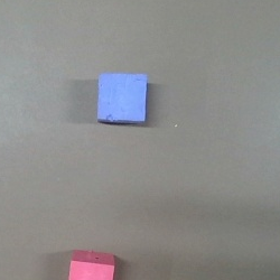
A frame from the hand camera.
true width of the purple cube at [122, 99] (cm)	6
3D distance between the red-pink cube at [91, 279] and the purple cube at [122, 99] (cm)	24
